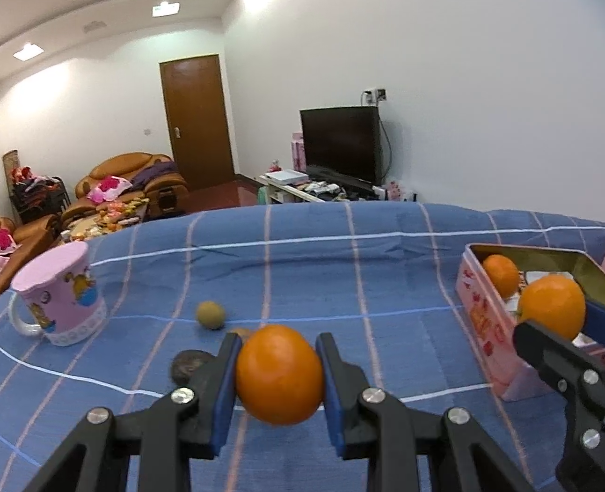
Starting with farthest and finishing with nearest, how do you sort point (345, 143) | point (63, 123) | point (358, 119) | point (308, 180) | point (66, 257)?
point (63, 123), point (308, 180), point (345, 143), point (358, 119), point (66, 257)

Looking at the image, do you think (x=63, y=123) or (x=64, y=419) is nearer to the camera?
(x=64, y=419)

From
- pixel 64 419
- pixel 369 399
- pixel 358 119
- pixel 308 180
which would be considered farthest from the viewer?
pixel 308 180

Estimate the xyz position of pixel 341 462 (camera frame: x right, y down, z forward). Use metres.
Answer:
(0.025, 0.121, 0.127)

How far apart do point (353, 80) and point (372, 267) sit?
1.75m

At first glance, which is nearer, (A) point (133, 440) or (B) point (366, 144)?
(A) point (133, 440)

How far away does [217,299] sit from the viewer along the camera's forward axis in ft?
0.90

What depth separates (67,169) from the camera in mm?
2929

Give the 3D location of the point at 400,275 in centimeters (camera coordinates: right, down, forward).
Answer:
(10.0, 2.8, 27.9)

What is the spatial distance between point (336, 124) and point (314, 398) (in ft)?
5.87

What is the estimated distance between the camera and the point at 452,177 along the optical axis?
1229 millimetres

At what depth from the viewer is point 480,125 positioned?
998mm

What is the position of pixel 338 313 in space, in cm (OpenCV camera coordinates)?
(3.3, 6.0, 25.0)

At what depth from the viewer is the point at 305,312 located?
254mm

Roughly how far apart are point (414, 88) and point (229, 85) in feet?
11.16

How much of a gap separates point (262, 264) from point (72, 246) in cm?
22.1

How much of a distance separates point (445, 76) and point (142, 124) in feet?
12.55

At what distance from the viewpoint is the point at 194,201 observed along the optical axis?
358.3cm

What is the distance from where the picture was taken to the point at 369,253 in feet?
0.94

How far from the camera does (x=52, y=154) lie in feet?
8.98

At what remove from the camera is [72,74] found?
250.2 centimetres

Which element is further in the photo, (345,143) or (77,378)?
(345,143)

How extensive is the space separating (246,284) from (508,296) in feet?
0.88
